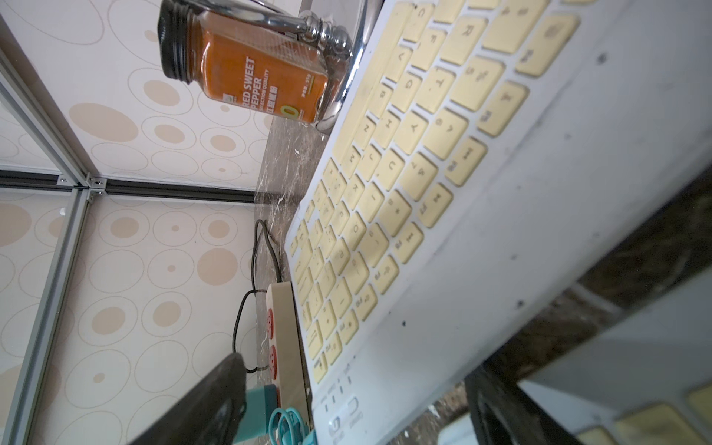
Tell me which of the spice jars located at (x=250, y=72) and the power strip located at (x=285, y=327) sits nearer to the lens.
A: the spice jars B: the power strip
A
Tell me which of the surface at (x=500, y=132) and the surface at (x=324, y=180) sits nearer to the lens.
A: the surface at (x=500, y=132) B: the surface at (x=324, y=180)
A
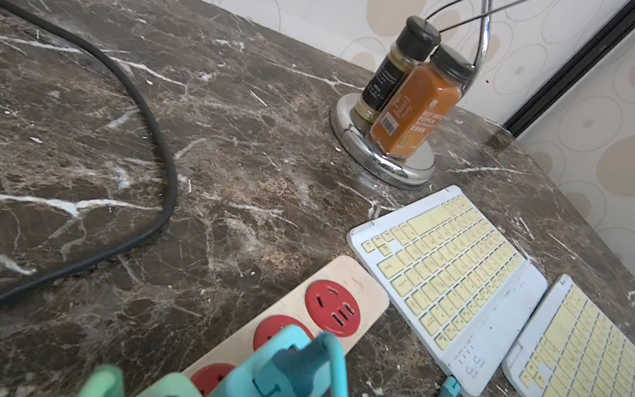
Tell me which of the surface at (x=575, y=83) and the teal adapter located at (x=263, y=392) sits nearer to the lens.
A: the surface at (x=575, y=83) B: the teal adapter located at (x=263, y=392)
B
Tell me which of the surface at (x=338, y=202) and the surface at (x=394, y=23) sits nearer to the lens.
A: the surface at (x=394, y=23) B: the surface at (x=338, y=202)
B
